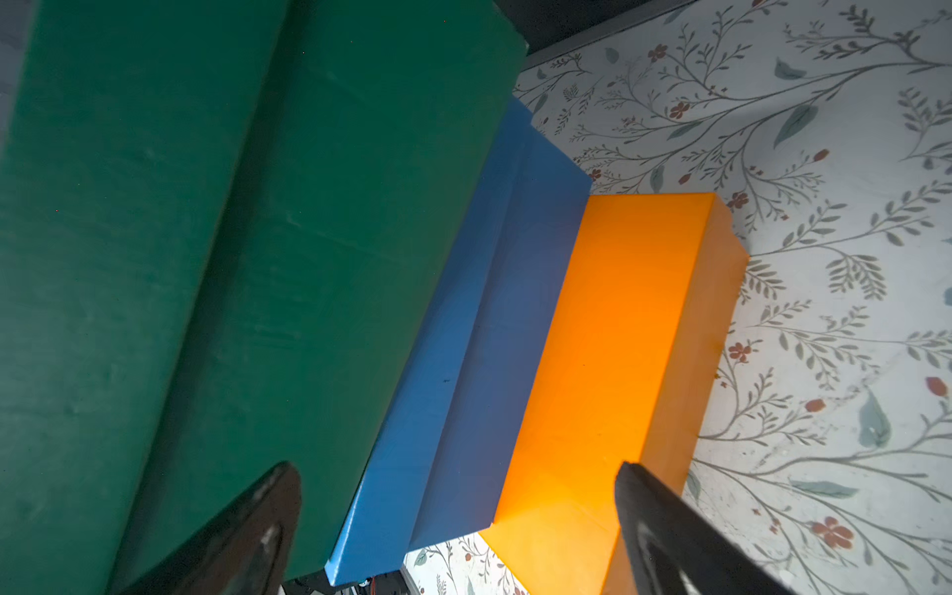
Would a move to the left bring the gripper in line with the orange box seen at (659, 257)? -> no
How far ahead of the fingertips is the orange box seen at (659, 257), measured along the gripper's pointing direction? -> approximately 122 mm
